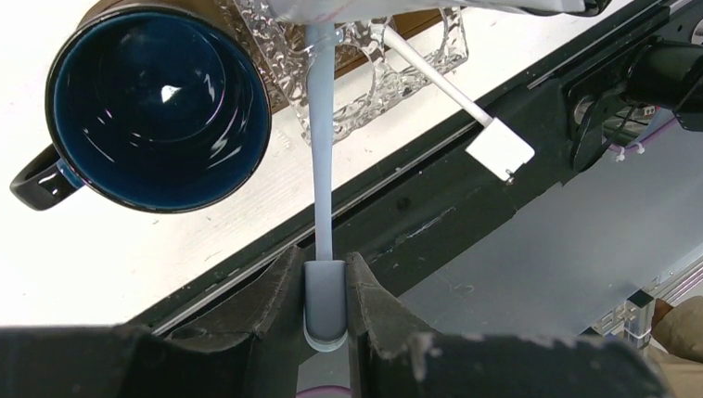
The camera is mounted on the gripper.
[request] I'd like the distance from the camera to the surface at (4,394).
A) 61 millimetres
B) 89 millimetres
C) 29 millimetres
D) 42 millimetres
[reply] C) 29 millimetres
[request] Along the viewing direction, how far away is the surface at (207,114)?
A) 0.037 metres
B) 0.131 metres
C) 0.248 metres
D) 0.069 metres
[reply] C) 0.248 metres
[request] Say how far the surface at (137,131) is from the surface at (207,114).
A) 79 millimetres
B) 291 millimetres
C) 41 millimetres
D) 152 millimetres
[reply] C) 41 millimetres
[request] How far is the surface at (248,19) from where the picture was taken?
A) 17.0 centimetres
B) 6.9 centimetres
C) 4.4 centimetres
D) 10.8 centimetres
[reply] A) 17.0 centimetres
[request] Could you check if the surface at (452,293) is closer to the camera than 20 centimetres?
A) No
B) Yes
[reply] A) No
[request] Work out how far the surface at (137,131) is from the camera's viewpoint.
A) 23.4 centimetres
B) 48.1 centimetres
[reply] A) 23.4 centimetres
